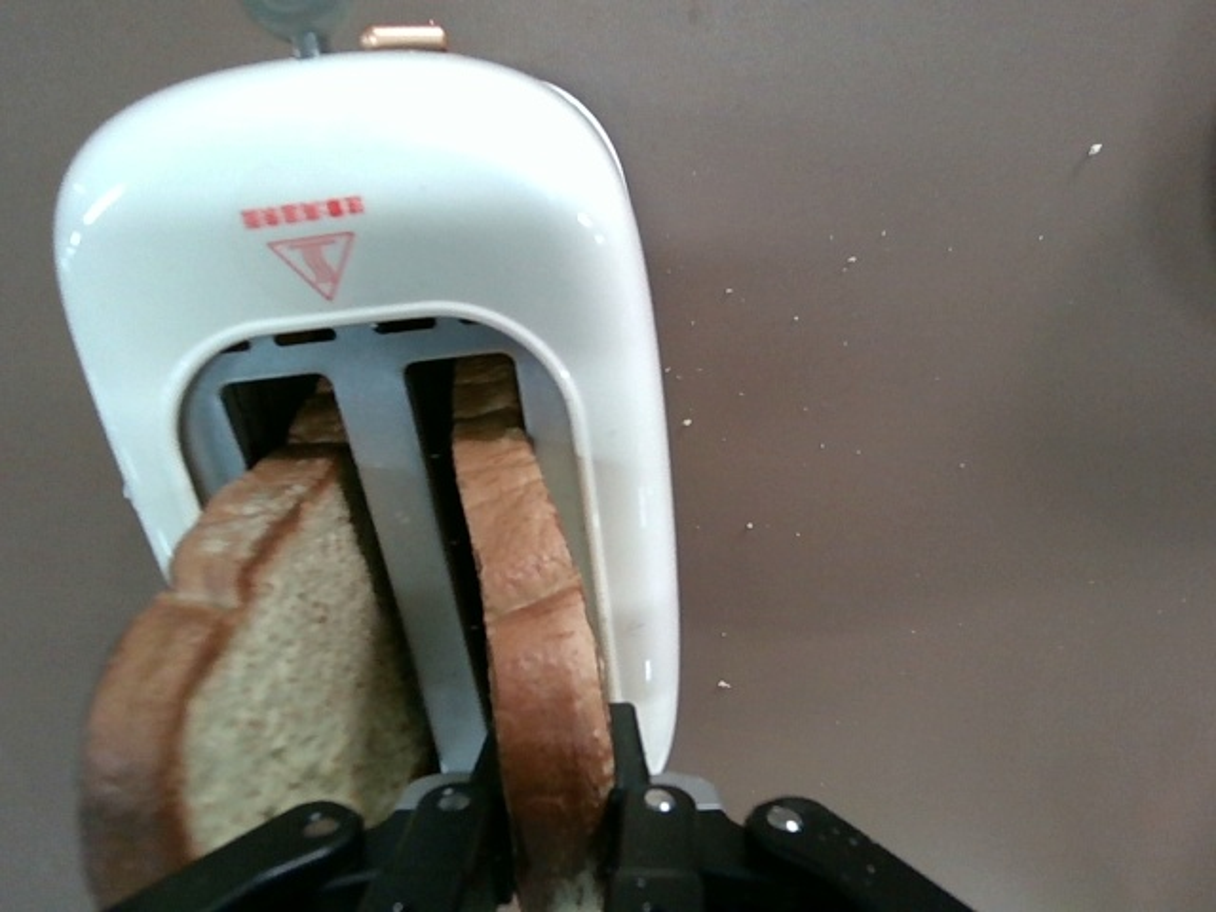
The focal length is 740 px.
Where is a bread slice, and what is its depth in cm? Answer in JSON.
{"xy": [531, 646], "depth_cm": 12.6}
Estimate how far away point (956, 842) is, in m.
0.47
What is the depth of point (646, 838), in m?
0.10
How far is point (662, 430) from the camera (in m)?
0.18
